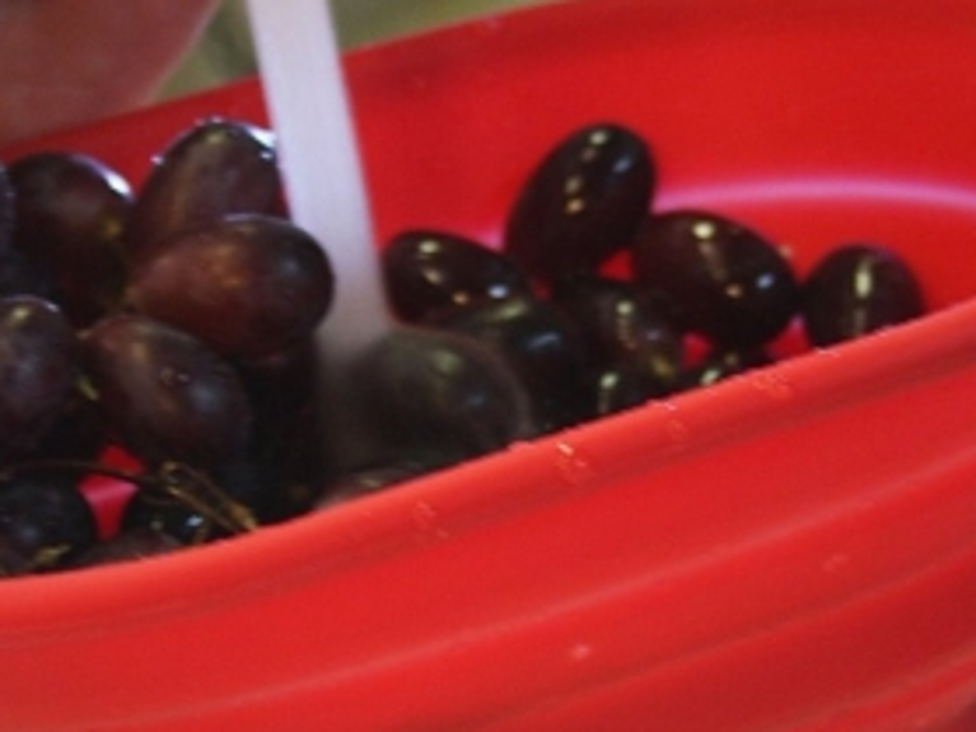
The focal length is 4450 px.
Q: How far is the wet grape @ 239,285 from where the picture was taken (mm)?
A: 578
Q: How far is the bunch of dark purple grapes @ 211,351 from where the picture was taken (mm)?
A: 579
Q: How far is the red silicone colander from where the picture was taken (mm)?
A: 526
